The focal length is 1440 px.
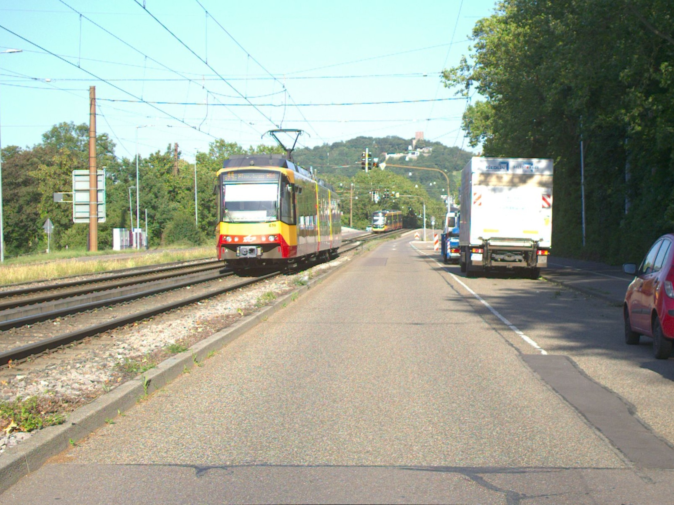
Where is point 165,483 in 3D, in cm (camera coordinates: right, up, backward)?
(-102, -137, -862)

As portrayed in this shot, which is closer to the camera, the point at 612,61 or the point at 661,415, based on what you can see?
the point at 661,415

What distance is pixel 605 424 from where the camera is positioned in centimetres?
1134

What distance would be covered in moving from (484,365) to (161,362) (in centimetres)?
383

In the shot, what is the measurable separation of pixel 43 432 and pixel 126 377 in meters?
4.00

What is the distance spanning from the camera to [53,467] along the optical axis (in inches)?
356

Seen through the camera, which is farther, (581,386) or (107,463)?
(581,386)

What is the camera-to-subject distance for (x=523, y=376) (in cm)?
1513

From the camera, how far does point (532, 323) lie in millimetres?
23956

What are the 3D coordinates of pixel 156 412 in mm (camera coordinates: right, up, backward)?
(-1472, -1297, -11762)

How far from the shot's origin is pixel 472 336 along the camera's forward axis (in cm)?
2074

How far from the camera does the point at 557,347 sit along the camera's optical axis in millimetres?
19091

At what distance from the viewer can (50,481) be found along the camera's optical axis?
852 centimetres

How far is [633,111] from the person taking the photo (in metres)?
43.3

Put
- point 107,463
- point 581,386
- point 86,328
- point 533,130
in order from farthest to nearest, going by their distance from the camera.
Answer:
point 533,130 → point 86,328 → point 581,386 → point 107,463

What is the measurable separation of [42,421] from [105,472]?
50.3 inches

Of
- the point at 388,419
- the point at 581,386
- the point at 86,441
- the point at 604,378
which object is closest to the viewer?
the point at 86,441

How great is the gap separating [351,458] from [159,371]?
4636 millimetres

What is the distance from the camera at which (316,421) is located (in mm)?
11332

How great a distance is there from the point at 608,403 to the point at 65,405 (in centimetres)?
486

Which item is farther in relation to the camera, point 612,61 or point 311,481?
point 612,61

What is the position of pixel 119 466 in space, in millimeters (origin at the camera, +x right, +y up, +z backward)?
(-1371, -1340, -9080)

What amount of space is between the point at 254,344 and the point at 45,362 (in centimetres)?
381
